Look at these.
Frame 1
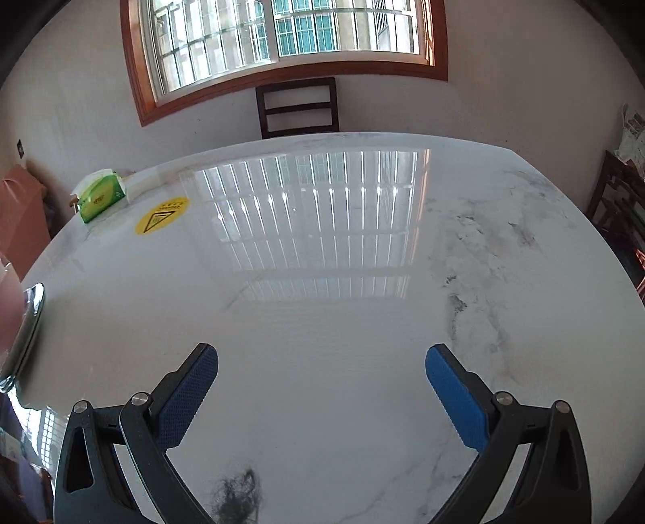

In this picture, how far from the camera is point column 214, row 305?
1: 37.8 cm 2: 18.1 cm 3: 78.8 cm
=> 2
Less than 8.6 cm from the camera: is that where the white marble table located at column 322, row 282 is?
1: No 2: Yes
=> 1
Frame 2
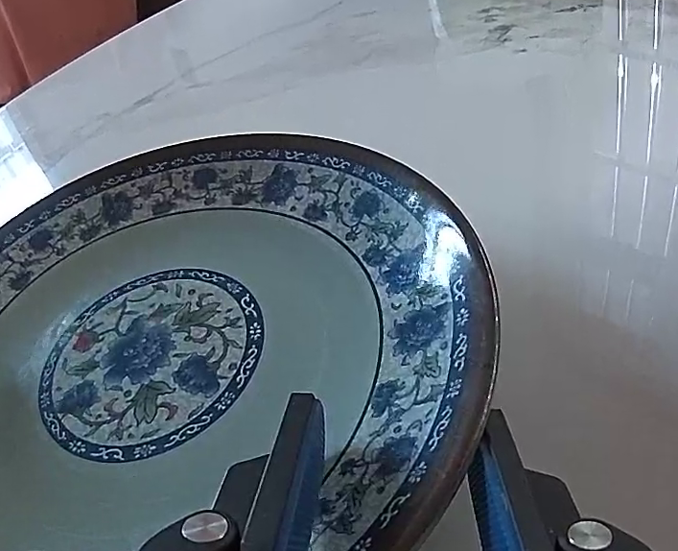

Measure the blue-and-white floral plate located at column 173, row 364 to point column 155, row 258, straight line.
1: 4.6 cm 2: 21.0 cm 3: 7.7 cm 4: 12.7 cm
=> 1
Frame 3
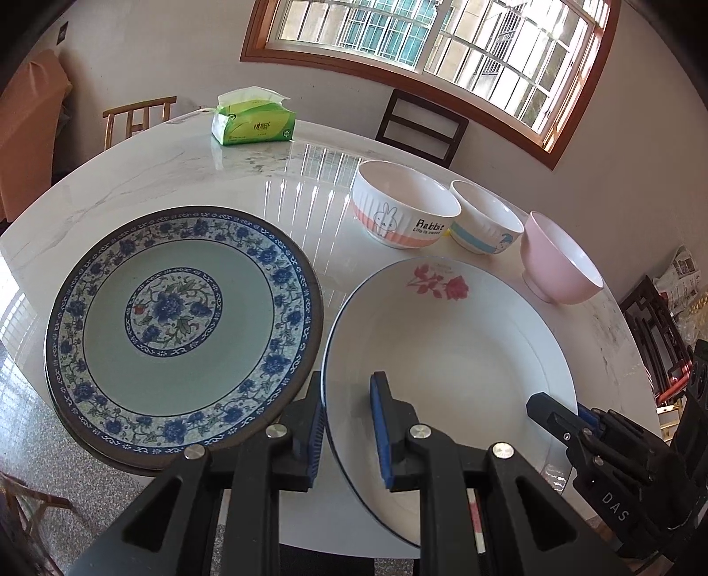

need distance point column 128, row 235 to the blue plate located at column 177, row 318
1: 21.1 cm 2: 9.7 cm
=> 2
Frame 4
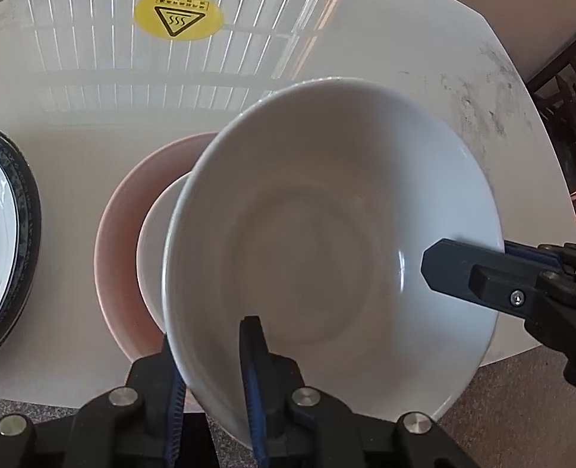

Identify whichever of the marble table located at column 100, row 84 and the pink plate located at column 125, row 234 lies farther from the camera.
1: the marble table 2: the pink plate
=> 1
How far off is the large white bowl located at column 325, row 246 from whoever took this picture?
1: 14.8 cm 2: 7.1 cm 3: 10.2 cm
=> 1
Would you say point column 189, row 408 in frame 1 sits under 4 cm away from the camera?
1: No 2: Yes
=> 1
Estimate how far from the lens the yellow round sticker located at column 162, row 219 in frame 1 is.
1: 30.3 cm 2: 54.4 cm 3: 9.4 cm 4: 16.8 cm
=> 1
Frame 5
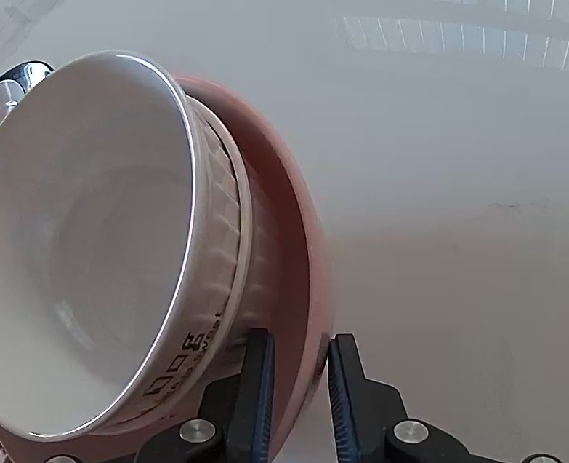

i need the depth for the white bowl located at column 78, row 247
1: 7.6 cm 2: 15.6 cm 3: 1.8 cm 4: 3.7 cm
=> 2
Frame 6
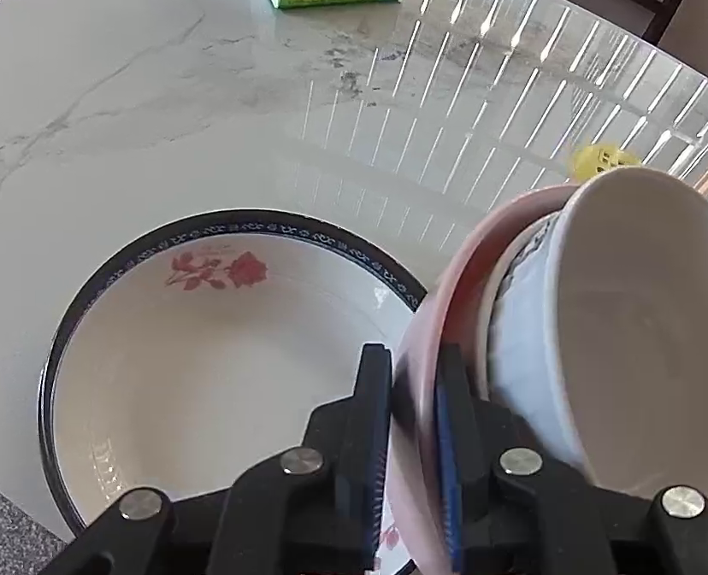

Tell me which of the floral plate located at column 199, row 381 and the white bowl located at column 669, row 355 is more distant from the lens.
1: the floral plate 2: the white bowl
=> 1
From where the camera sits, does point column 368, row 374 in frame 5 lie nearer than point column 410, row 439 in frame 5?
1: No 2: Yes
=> 1
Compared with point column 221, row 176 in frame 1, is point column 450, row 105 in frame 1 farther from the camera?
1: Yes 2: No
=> 1
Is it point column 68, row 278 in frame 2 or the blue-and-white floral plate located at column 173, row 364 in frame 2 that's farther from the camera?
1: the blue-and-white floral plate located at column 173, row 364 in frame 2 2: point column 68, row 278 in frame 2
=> 2
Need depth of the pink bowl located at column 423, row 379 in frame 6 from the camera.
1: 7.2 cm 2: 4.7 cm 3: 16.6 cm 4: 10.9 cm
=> 4
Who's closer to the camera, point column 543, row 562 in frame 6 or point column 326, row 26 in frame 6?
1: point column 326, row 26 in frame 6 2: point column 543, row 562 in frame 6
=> 2
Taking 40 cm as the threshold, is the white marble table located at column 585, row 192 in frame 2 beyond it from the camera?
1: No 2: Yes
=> 1
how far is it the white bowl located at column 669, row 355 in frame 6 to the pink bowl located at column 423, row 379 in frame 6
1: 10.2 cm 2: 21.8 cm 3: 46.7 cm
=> 1
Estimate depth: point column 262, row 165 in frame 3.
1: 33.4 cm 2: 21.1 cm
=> 1
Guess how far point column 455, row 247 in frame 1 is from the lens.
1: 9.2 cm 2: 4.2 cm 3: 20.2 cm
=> 3
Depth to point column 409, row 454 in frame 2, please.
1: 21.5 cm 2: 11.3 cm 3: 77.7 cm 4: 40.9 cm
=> 2
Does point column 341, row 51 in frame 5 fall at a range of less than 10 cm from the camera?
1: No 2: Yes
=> 1
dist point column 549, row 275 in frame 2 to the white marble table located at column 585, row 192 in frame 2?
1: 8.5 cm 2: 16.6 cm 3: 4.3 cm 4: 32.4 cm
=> 3
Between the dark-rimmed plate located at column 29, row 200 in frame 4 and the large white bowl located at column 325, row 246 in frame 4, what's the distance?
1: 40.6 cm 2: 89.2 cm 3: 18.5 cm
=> 3
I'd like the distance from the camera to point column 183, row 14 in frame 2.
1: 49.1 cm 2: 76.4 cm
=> 1
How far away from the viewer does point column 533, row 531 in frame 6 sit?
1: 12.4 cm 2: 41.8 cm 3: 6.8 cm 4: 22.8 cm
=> 3
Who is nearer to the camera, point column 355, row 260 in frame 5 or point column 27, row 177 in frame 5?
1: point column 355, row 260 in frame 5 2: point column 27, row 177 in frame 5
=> 2
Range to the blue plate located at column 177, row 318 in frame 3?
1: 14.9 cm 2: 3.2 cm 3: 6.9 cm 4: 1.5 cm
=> 1
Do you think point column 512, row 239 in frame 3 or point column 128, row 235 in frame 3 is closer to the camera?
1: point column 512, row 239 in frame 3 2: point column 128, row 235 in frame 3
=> 2
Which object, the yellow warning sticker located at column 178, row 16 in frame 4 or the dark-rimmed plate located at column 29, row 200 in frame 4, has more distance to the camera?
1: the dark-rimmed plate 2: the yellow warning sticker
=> 2
